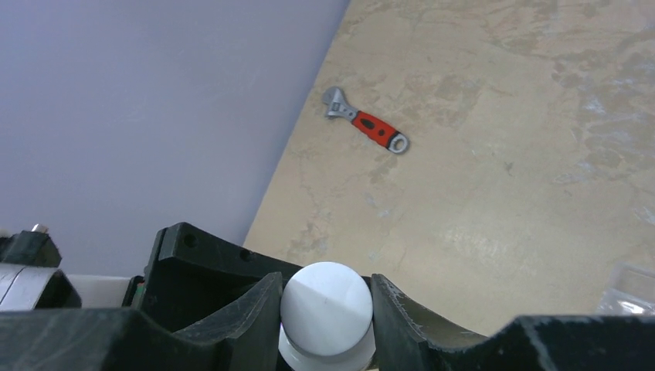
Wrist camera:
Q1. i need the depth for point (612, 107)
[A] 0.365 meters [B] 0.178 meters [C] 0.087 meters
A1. A

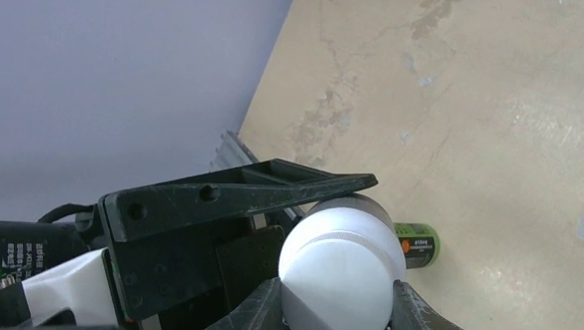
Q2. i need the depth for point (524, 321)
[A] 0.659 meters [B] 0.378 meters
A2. B

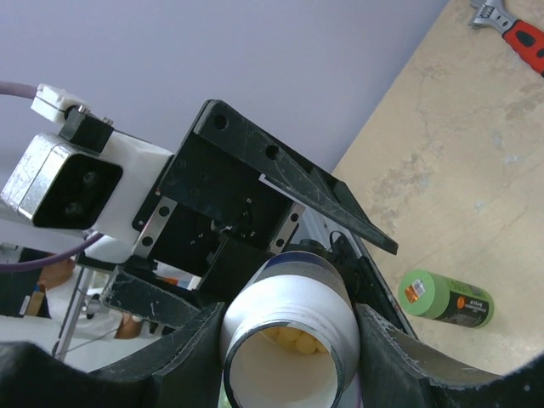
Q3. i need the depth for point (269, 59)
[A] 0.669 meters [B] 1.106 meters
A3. A

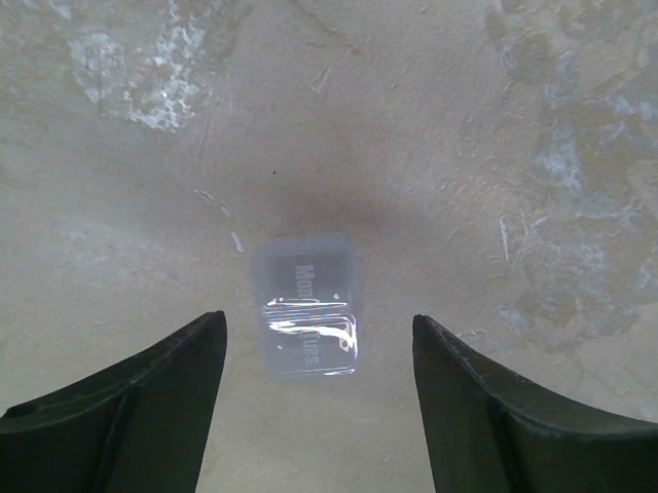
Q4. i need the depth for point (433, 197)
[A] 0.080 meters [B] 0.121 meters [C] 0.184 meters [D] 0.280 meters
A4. C

